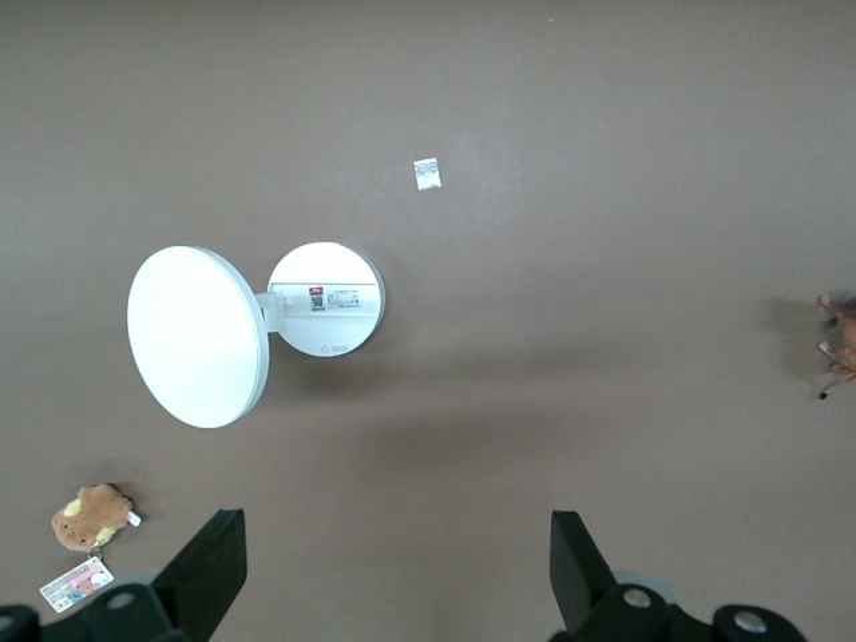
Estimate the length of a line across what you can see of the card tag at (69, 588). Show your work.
Physical span: about 8.1 cm
Opposite edges: (49, 601), (105, 567)
Span in pixels = sqrt((105 - 49)^2 + (601 - 567)^2) = 66 px
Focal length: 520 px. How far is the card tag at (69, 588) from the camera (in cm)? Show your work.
Depth = focal length * physical span / span in pixels = 520 * 8.1 / 66 = 63.8 cm
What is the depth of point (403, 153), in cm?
53.4
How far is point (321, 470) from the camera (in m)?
0.59
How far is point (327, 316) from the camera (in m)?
0.53
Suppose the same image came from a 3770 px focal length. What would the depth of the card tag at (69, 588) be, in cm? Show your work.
Depth = focal length * physical span / span in pixels = 3770 * 8.1 / 66 = 462.7 cm
